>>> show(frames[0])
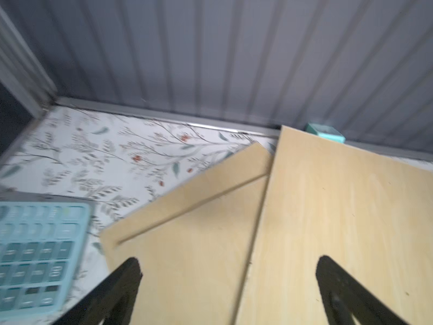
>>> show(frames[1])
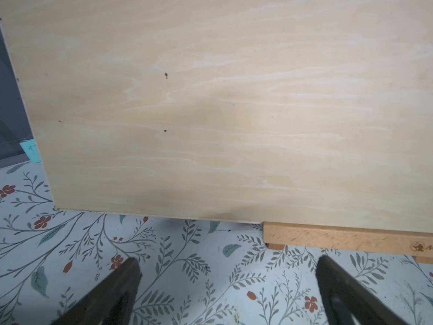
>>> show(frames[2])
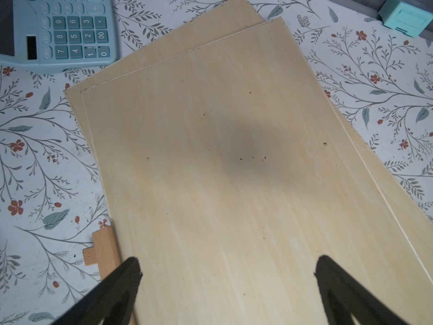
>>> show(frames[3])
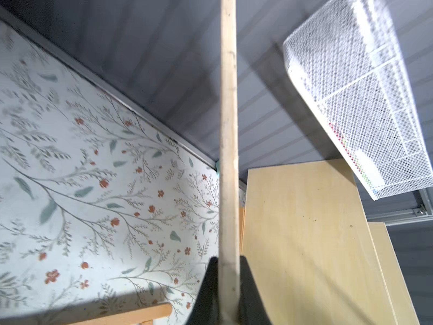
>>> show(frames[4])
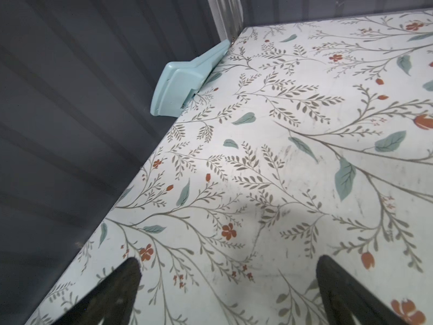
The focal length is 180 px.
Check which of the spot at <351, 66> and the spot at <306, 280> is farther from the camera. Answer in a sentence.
The spot at <351, 66> is further.
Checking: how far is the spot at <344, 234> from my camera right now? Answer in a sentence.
The spot at <344, 234> sits about 0.136 meters away.
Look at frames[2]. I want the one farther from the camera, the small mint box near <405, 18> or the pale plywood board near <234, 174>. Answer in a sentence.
The small mint box is further away.
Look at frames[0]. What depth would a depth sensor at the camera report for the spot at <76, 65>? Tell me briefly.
0.352 meters.
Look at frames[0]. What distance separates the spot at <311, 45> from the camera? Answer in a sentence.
The spot at <311, 45> sits about 0.279 meters away.
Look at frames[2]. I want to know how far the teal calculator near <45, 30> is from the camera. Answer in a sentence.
It's about 0.264 meters away.
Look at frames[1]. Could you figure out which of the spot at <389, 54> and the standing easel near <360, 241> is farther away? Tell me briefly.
The standing easel near <360, 241>, by depth.
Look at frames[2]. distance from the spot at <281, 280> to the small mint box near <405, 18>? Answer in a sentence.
They're about 0.420 meters apart.
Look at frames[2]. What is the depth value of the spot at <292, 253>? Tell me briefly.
0.189 meters.
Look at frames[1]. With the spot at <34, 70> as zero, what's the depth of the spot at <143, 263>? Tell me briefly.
By about 0.049 meters.
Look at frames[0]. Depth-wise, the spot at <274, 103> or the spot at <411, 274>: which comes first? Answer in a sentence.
The spot at <411, 274> is nearer.
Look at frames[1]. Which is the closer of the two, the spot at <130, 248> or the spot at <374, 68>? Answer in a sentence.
The closer one is the spot at <374, 68>.
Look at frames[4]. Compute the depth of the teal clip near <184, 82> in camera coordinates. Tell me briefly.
About 0.265 meters from the camera.
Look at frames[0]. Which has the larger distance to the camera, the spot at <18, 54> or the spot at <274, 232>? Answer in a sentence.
The spot at <18, 54> is the farther one.
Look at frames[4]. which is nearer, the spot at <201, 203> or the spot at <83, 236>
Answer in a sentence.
The spot at <201, 203> is closest.
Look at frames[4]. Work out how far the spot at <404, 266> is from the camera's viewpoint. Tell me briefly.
0.115 meters, roughly.
